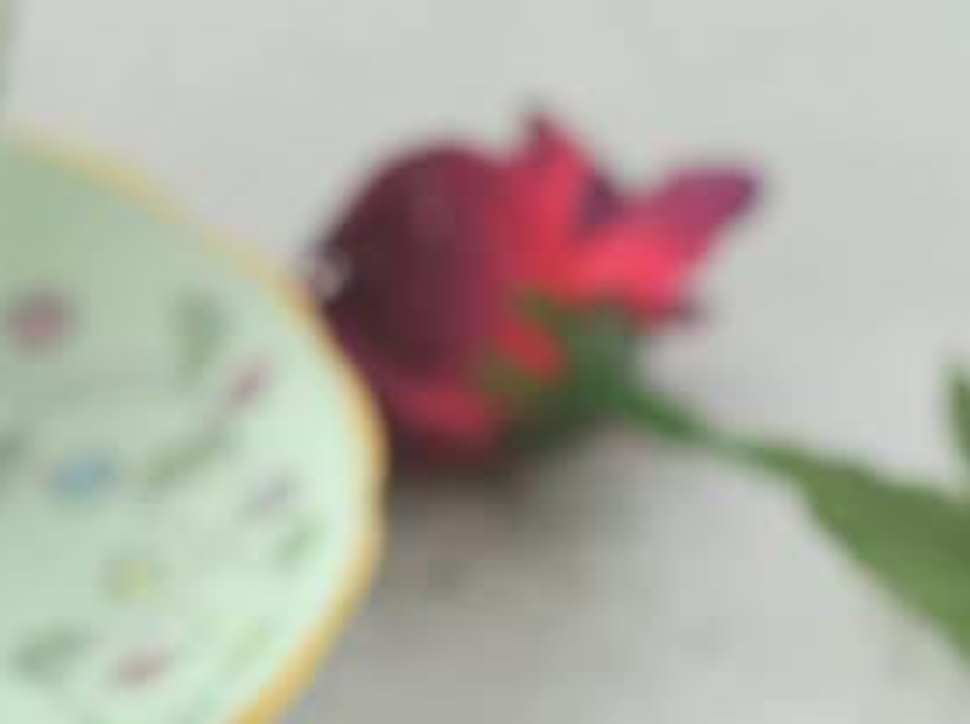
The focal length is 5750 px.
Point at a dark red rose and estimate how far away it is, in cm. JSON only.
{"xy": [499, 271], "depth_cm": 62.4}
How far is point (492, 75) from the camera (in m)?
0.716
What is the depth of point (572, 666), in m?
0.594
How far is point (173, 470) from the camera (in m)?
0.599
